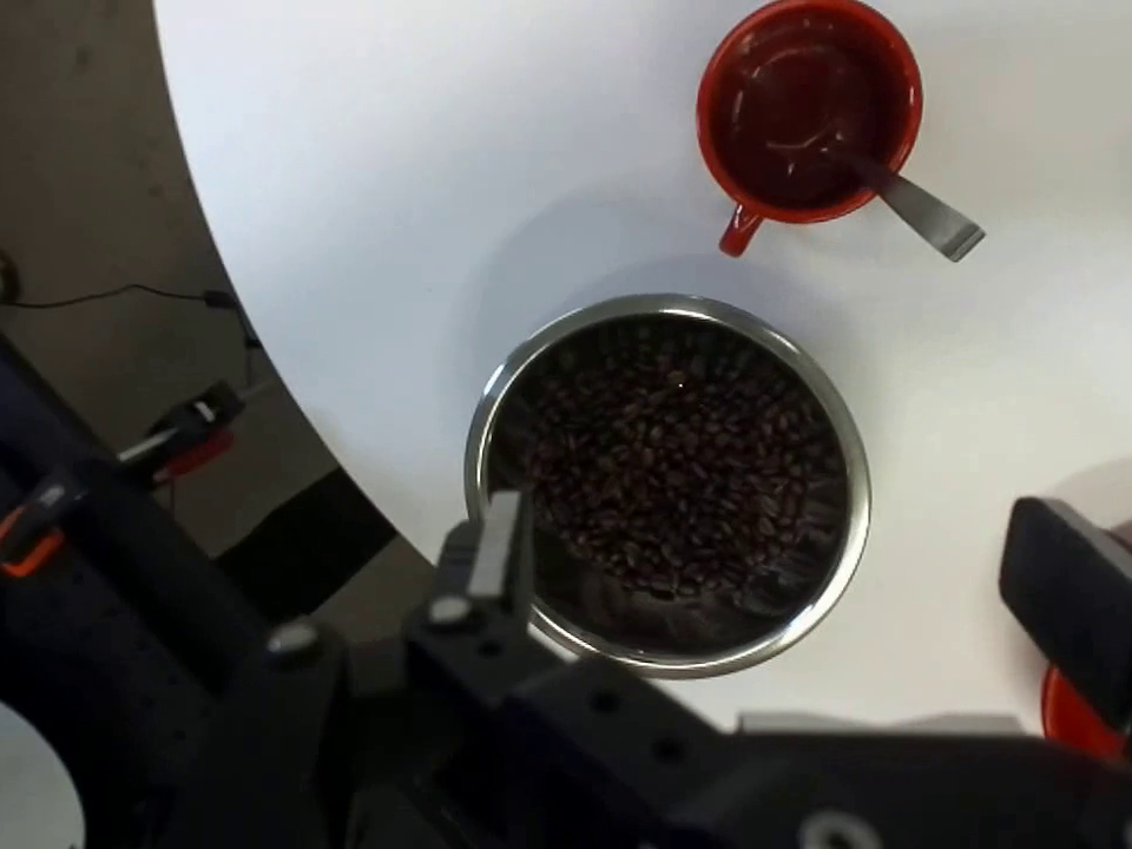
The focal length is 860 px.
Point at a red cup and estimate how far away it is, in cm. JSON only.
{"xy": [814, 78], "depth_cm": 42.9}
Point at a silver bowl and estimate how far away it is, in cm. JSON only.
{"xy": [692, 304], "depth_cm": 40.8}
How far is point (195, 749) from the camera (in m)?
0.491
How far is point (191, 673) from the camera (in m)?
0.480
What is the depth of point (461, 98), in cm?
47.6
